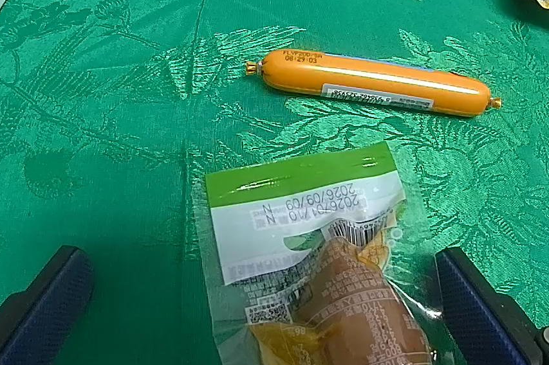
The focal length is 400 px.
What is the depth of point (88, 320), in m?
0.101
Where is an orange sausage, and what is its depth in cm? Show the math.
Position in the image: (372, 85)
Edges: (370, 103), (376, 61)
Size in pixels = √((376 - 370)² + (103 - 61)²) = 42 px
Physical size ≈ 1.6 cm
Depth = focal length × physical size / size in pixels = 400 × 1.6 / 42 = 15.2 cm
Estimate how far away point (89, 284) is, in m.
0.105
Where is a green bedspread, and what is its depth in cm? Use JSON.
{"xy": [125, 5], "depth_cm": 18.9}
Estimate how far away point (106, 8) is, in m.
0.188
